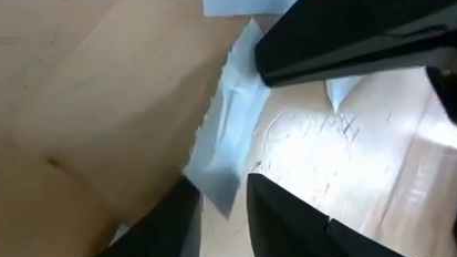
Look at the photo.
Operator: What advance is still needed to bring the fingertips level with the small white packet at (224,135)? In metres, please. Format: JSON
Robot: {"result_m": 0.009}
